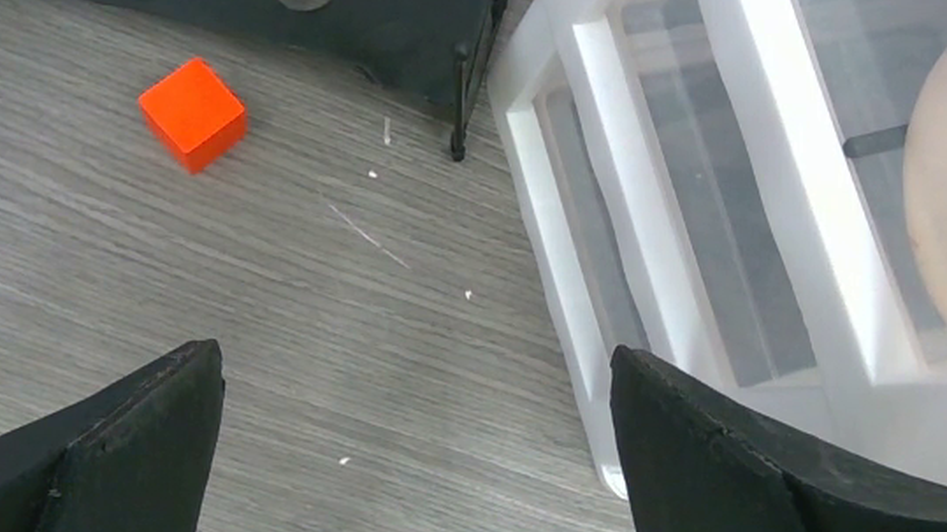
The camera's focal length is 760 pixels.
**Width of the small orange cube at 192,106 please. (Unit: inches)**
About 1.1 inches, judging by the image.

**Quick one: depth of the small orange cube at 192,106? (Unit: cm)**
Roughly 24.4 centimetres.

